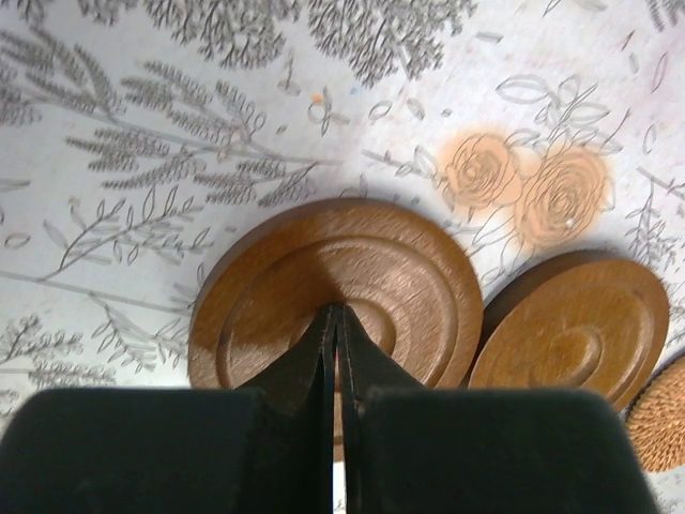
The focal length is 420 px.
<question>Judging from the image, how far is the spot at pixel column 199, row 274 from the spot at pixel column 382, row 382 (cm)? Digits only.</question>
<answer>7.9</answer>
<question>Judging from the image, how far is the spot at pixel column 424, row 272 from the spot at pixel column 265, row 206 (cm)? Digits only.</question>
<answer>6.0</answer>
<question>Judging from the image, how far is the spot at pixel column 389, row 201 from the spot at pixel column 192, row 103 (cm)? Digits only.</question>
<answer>6.8</answer>
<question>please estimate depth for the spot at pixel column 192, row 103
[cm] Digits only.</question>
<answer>11.5</answer>
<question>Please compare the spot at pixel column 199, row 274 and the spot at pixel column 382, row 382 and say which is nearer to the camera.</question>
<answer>spot at pixel column 382, row 382</answer>
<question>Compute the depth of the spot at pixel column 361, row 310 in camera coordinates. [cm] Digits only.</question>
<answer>15.1</answer>
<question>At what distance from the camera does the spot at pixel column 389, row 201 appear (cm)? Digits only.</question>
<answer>14.3</answer>
